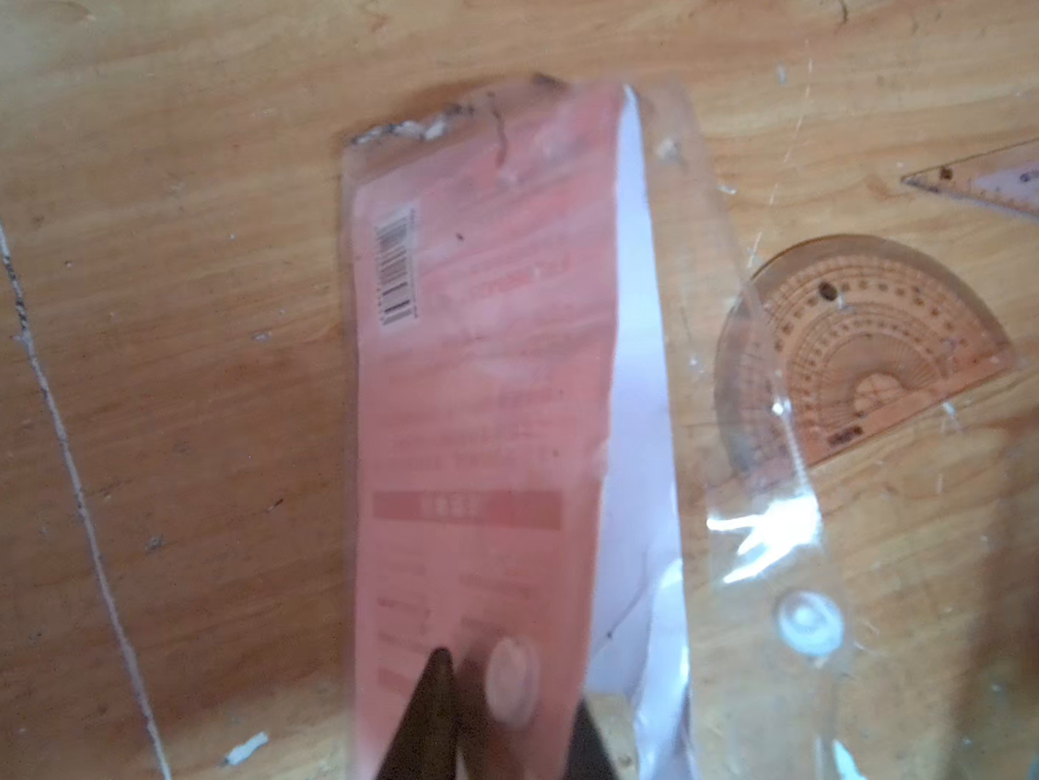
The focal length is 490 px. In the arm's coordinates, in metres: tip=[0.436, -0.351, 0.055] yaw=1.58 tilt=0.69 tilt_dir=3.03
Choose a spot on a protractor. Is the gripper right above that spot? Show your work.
Protractor: at (884, 337)
Where the gripper would land: (491, 670)
Offset right in the image ≈ 0.127 m
Offset up in the image ≈ 0.077 m
Image right, in the arm's axes = (cos(yaw), sin(yaw)) = (cos(1.58), sin(1.58)) = (-0.009, 1.000)
Image up, in the arm's axes = (-sin(yaw), cos(yaw)) = (-1.000, -0.009)
Move = offset right · image right + offset up · image up = 0.127 · (-0.009, 1.000) + 0.077 · (-1.000, -0.009) = (-0.078, 0.126) m
Target = tip + move = (0.436, -0.351) + (-0.078, 0.126) = (0.358, -0.225) m
Distance to move = √((-0.078)² + 0.126²) = 0.148 m
Lined up (within 0.02 m)? 0.148 ≥ 0.02, so no
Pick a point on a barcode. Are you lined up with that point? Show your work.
Barcode: at (396, 257)
Where the gripper would land: (491, 670)
Offset right in the image ≈ -0.023 m
Offset up in the image ≈ 0.089 m
Image right, in the arm's axes = (cos(yaw), sin(yaw)) = (cos(1.58), sin(1.58)) = (-0.009, 1.000)
Image up, in the arm's axes = (-sin(yaw), cos(yaw)) = (-1.000, -0.009)
Move = offset right · image right + offset up · image up = -0.023 · (-0.009, 1.000) + 0.089 · (-1.000, -0.009) = (-0.089, -0.024) m
Target = tip + move = (0.436, -0.351) + (-0.089, -0.024) = (0.347, -0.375) m
Distance to move = √((-0.089)² + (-0.024)²) = 0.092 m
Lined up (within 0.02 m)? 0.092 ≥ 0.02, so no
